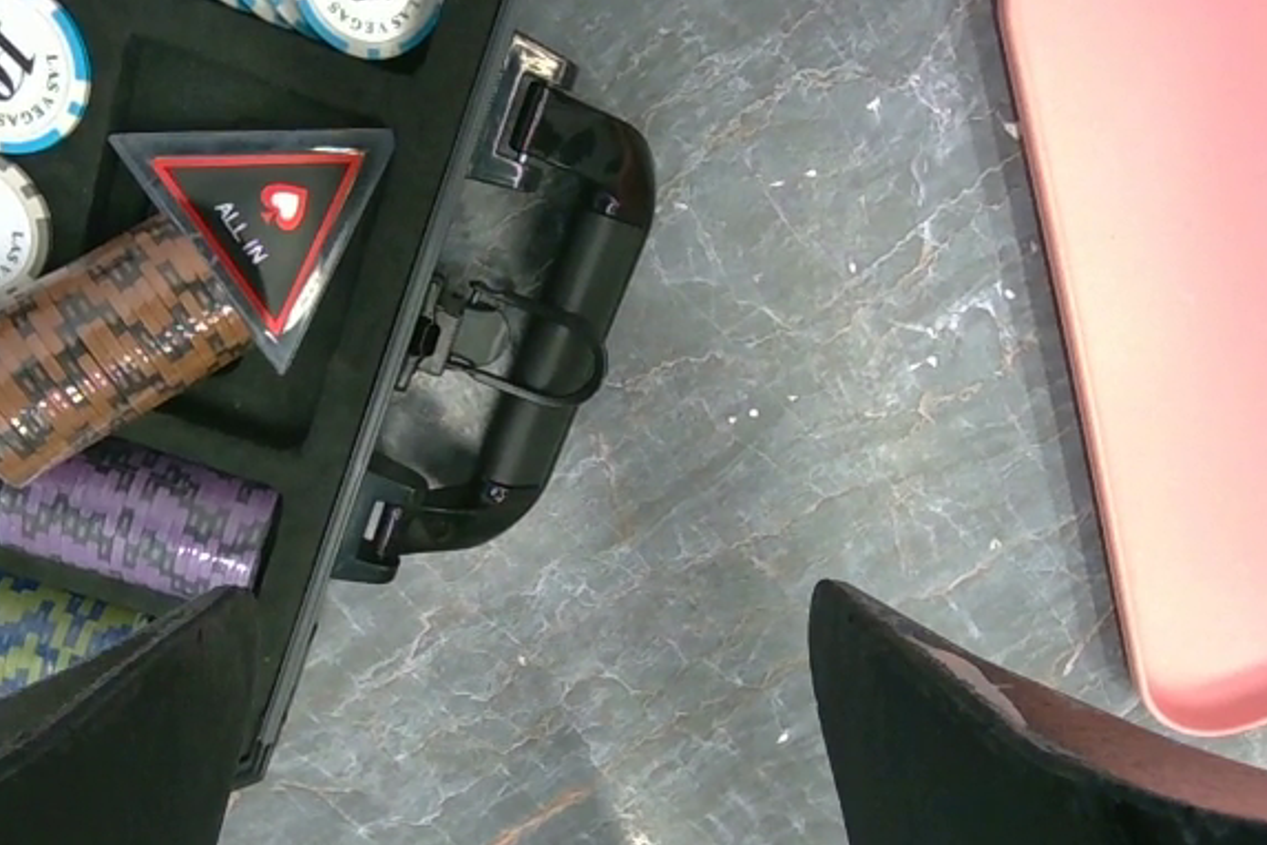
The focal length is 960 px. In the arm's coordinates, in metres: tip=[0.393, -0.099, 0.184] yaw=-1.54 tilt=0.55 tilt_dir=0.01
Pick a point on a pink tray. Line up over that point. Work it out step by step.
Pink tray: at (1239, 78)
Where the gripper would land: (525, 384)
Error right in the image ≈ 0.217 m
Error up in the image ≈ 0.086 m
Image right, in the arm's axes = (cos(yaw), sin(yaw)) = (cos(-1.54), sin(-1.54)) = (0.031, -1.000)
Image up, in the arm's axes = (-sin(yaw), cos(yaw)) = (1.000, 0.031)
Move = error right × image right + error up × image up = 0.217 × (0.031, -1.000) + 0.086 × (1.000, 0.031) = (0.093, -0.214) m
Target = tip + move = (0.393, -0.099) + (0.093, -0.214) = (0.486, -0.313) m
Distance to move = √(0.093² + (-0.214)²) = 0.233 m
Already lined up (within 0.02 m)? 0.233 ≥ 0.02, so no
